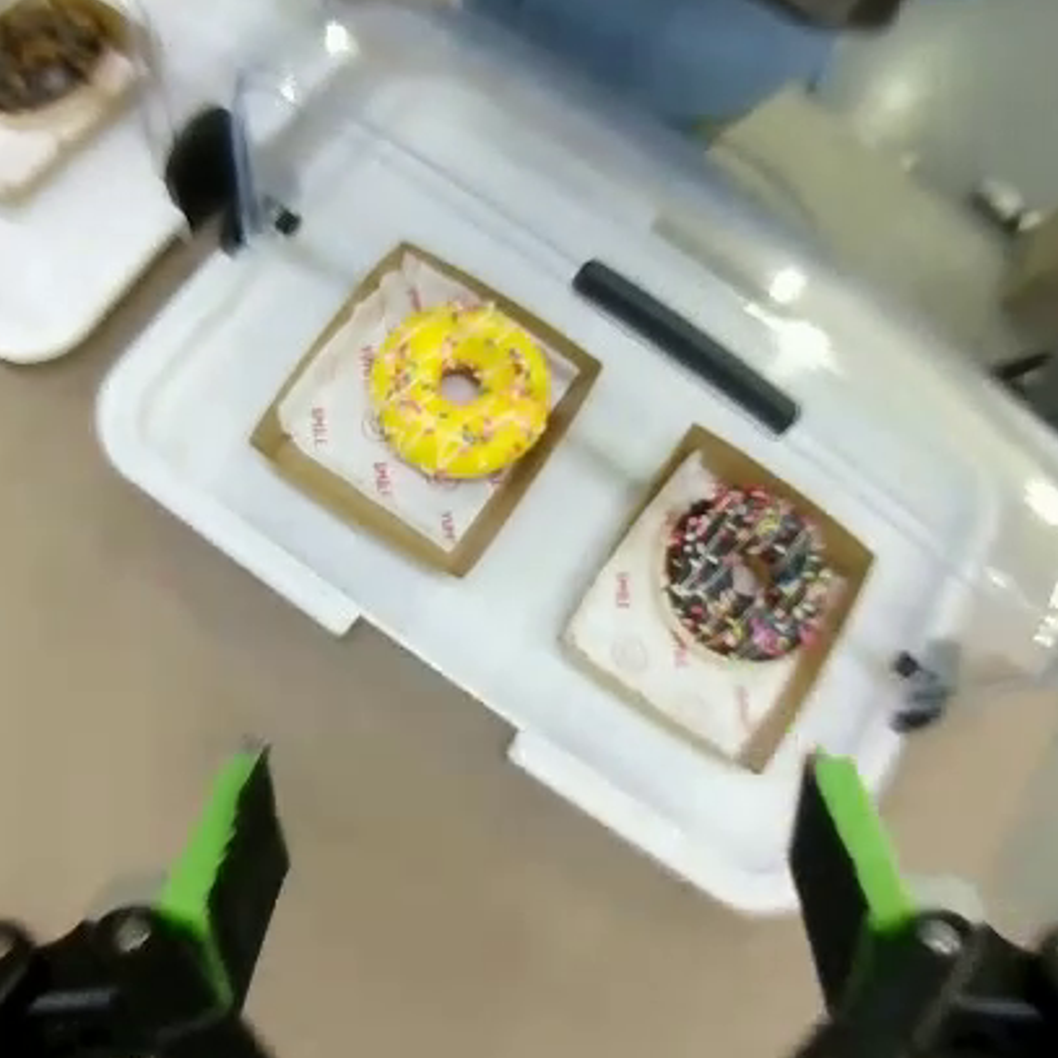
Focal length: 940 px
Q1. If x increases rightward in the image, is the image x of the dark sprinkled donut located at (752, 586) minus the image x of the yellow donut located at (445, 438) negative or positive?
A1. Positive

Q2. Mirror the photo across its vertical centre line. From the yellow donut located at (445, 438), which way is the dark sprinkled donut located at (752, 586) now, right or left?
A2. Left

